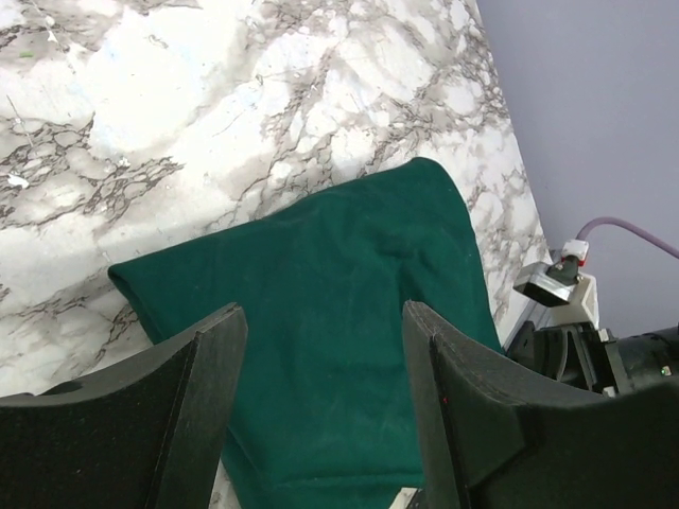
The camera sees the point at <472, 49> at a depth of 595 millimeters.
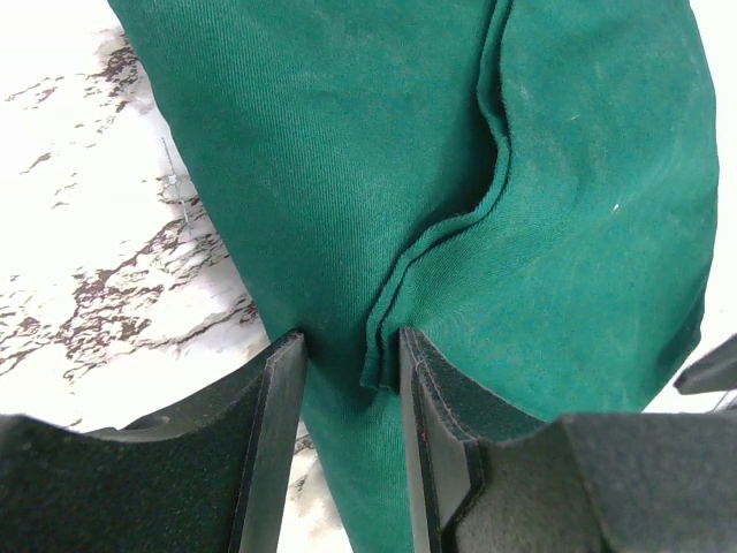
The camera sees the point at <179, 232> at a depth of 150 millimeters.
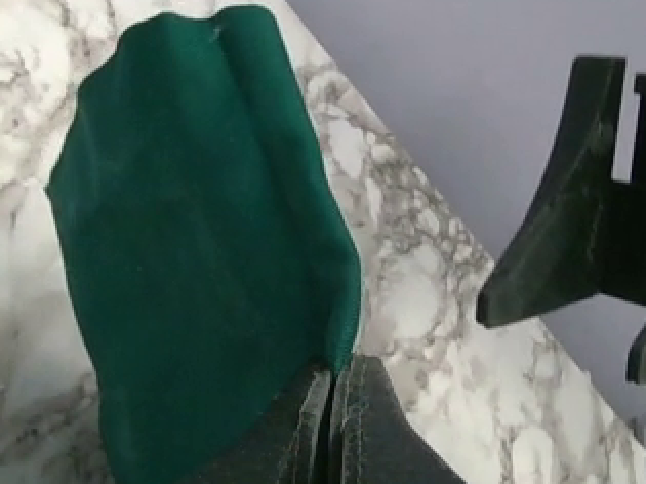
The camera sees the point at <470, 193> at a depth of 703 millimeters.
